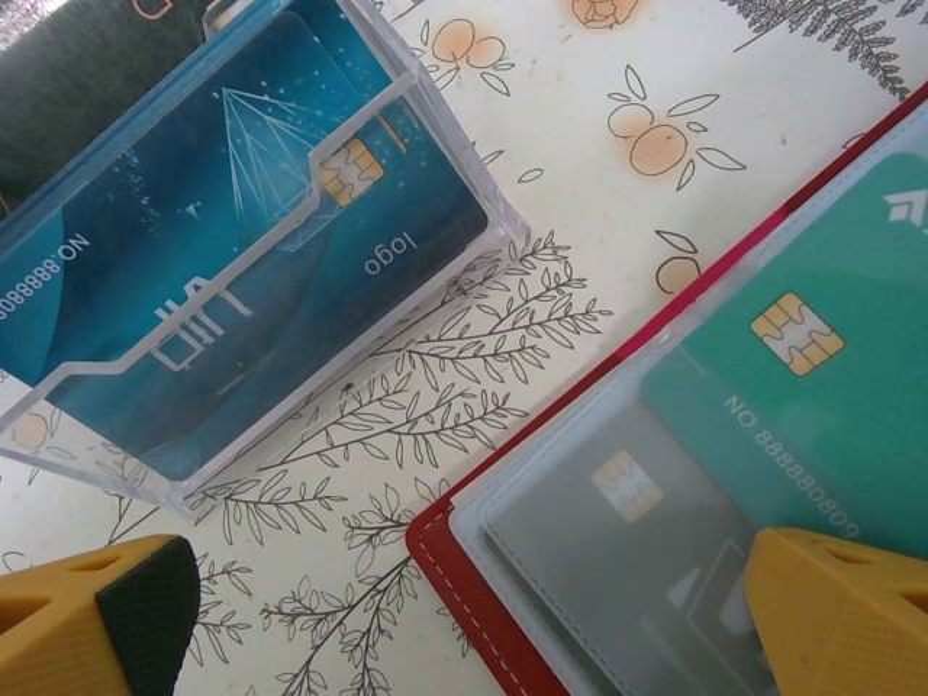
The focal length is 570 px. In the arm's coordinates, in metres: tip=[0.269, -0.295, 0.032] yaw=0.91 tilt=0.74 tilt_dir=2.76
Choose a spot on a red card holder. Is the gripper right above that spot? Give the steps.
Red card holder: at (453, 563)
Where the gripper would land: (489, 552)
Gap right in the picture ≈ -0.010 m
Gap up in the picture ≈ -0.002 m
Picture right, in the arm's axes = (cos(yaw), sin(yaw)) = (cos(0.91), sin(0.91)) = (0.614, 0.790)
Picture up, in the arm's axes = (-sin(yaw), cos(yaw)) = (-0.790, 0.614)
Move = gap right × picture right + gap up × picture up = -0.010 × (0.614, 0.790) + (-0.002) × (-0.790, 0.614) = (-0.005, -0.009) m
Target = tip + move = (0.269, -0.295) + (-0.005, -0.009) = (0.264, -0.304) m
Length of the move = √((-0.005)² + (-0.009)²) = 0.010 m
Lined up (within 0.02 m)? 0.010 < 0.02, so yes
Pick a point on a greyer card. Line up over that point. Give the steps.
Greyer card: at (624, 486)
Where the gripper would land: (489, 552)
Gap right in the picture ≈ 0.026 m
Gap up in the picture ≈ 0.012 m
Picture right, in the arm's axes = (cos(yaw), sin(yaw)) = (cos(0.91), sin(0.91)) = (0.614, 0.790)
Picture up, in the arm's axes = (-sin(yaw), cos(yaw)) = (-0.790, 0.614)
Move = gap right × picture right + gap up × picture up = 0.026 × (0.614, 0.790) + 0.012 × (-0.790, 0.614) = (0.006, 0.028) m
Target = tip + move = (0.269, -0.295) + (0.006, 0.028) = (0.275, -0.267) m
Length of the move = √(0.006² + 0.028²) = 0.029 m
Lined up already (within 0.02 m)? 0.029 ≥ 0.02, so no
